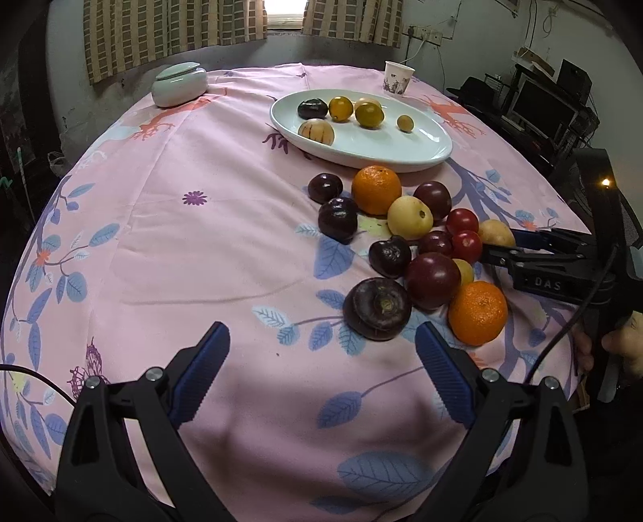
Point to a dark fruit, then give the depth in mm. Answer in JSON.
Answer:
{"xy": [377, 307], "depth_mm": 146}

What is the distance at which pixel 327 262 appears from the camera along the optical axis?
18.5cm

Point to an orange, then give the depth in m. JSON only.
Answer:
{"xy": [476, 313], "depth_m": 0.135}

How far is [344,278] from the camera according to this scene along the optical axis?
177 mm

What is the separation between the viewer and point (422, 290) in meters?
0.15

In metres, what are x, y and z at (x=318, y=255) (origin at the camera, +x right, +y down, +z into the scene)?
(-0.002, 0.001, 0.189)

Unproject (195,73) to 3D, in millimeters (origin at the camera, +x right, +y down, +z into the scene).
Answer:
(-278, -402, 382)

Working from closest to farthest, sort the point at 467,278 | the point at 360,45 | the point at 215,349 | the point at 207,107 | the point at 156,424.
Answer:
1. the point at 156,424
2. the point at 215,349
3. the point at 467,278
4. the point at 207,107
5. the point at 360,45

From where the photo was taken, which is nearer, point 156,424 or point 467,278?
point 156,424

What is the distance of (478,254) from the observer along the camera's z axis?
0.18 meters

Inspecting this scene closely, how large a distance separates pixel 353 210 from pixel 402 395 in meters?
0.14

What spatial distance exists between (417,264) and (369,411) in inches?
3.85

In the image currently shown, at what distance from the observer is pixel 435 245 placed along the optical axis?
0.17m

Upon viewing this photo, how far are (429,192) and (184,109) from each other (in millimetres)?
483

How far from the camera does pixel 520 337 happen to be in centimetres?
14.6

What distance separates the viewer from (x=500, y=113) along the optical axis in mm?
900

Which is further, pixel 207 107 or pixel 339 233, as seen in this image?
pixel 207 107

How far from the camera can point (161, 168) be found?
0.808ft

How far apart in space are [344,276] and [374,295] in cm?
3.5
